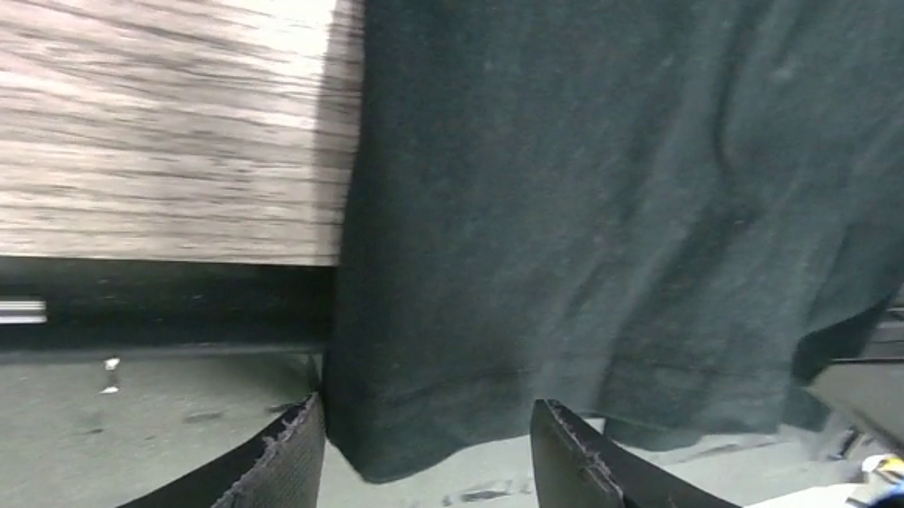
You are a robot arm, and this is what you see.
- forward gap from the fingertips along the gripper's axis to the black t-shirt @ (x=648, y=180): 1.7 inches.
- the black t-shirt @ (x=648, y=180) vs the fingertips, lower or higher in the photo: Higher.
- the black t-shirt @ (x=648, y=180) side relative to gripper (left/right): Right.
